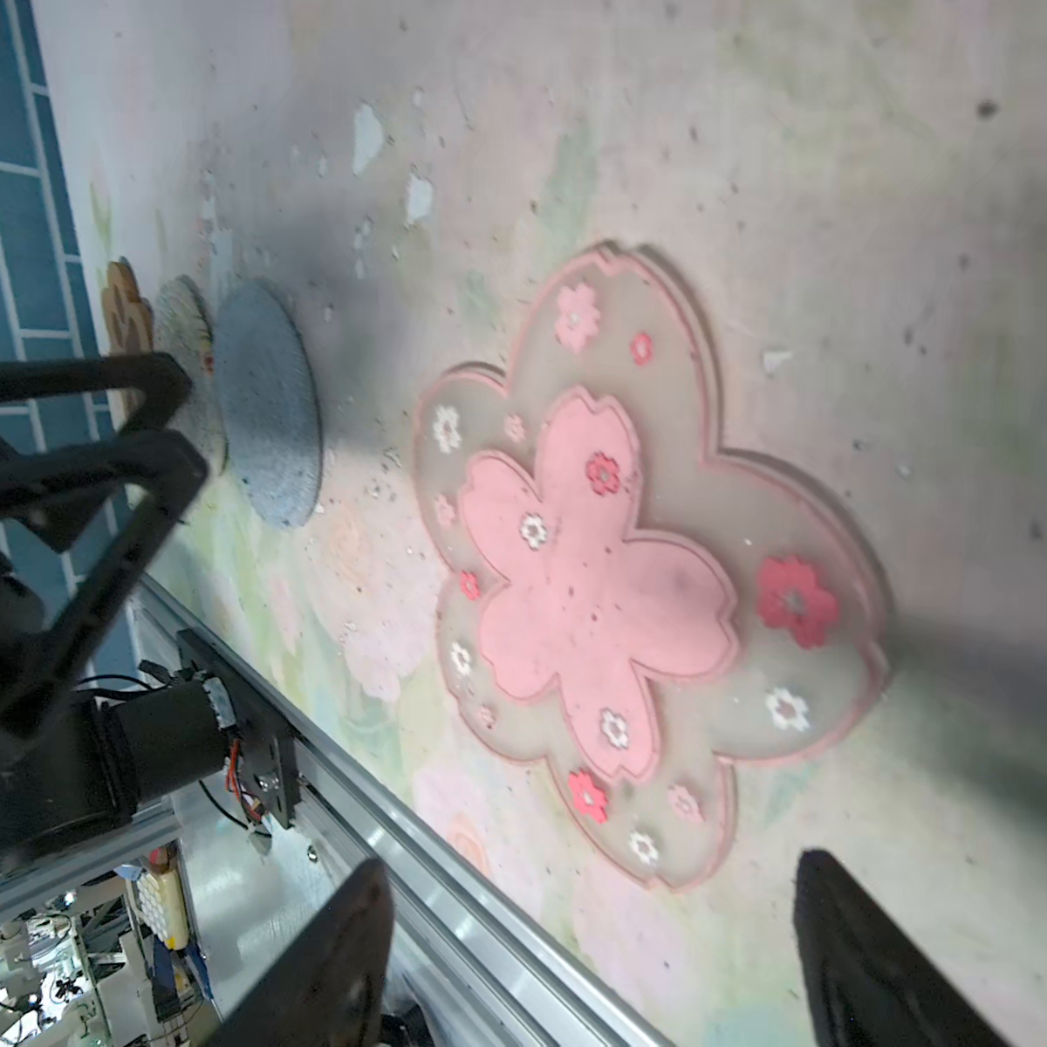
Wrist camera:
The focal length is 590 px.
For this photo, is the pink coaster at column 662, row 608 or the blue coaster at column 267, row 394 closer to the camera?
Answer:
the pink coaster
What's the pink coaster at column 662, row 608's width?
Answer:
~138 millimetres
